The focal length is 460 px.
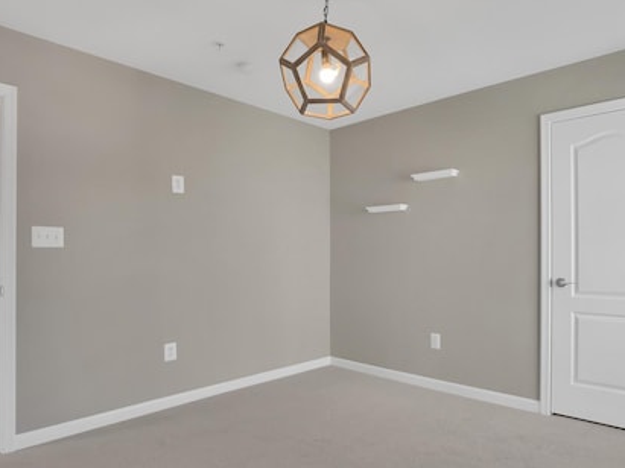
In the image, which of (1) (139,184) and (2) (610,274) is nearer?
(2) (610,274)

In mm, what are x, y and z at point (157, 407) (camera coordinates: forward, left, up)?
(3507, 1137, -1300)

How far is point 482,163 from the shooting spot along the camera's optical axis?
3596 millimetres

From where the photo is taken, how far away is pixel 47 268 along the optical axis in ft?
10.1

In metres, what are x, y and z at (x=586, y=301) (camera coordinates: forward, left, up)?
(2.98, -1.89, -0.47)

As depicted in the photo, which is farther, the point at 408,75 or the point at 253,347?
the point at 253,347

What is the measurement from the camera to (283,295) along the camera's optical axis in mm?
4408

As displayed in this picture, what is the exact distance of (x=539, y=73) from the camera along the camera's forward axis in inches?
130

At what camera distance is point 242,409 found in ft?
11.3

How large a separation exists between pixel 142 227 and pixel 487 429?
281 centimetres

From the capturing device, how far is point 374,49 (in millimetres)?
3028

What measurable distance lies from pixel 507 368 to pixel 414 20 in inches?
99.5

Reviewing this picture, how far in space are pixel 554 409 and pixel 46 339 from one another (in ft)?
11.2

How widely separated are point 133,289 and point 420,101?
276cm

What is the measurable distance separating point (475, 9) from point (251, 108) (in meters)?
2.24

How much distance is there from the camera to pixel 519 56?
10.0 feet

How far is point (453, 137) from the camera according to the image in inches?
150

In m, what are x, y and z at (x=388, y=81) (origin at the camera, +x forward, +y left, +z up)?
(3.56, -0.59, 1.16)

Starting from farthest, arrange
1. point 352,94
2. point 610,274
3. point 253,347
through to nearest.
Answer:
point 253,347 → point 352,94 → point 610,274

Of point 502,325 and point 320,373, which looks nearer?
point 502,325

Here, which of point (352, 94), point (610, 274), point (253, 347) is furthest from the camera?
point (253, 347)

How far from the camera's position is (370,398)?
11.8ft

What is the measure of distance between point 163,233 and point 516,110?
9.28 feet
